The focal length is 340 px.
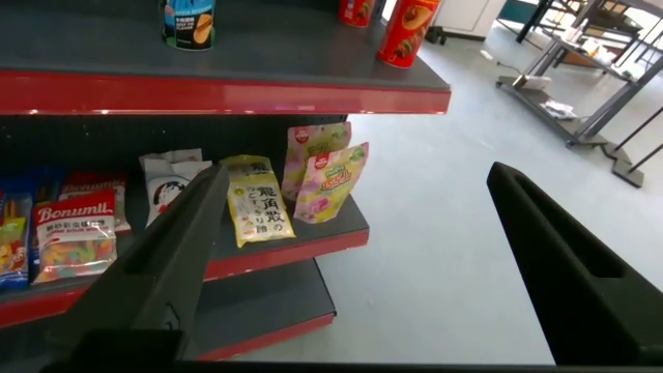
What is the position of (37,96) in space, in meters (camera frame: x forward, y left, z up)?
(0.333, 0.289, 0.090)

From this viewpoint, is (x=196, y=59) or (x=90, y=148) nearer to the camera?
(x=196, y=59)

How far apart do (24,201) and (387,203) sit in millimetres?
1438

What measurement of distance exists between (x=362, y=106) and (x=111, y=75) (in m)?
0.320

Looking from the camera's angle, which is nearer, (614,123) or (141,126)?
(141,126)

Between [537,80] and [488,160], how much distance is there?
57.03 inches

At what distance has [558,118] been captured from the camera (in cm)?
293.5

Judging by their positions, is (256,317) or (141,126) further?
(256,317)

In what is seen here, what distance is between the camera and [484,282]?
1.606 meters

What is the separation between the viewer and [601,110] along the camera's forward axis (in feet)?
8.738

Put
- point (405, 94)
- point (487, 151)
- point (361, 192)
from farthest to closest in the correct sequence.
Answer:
point (487, 151) → point (361, 192) → point (405, 94)

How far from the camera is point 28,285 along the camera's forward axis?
56.7 cm

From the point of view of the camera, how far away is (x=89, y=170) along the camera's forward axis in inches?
29.98

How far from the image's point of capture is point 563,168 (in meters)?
2.523

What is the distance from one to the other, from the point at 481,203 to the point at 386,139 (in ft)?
2.218

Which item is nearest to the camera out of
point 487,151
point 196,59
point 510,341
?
point 196,59

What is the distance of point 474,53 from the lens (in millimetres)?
3579

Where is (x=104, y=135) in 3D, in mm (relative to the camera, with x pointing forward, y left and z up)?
(737, 495, 115)

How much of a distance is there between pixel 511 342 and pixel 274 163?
1263mm

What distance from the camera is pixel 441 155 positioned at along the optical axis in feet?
7.160

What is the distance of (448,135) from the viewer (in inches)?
92.79

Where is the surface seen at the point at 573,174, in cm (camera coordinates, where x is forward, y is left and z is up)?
(250.9, -180.2, 10.0)

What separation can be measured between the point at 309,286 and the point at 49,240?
774 mm
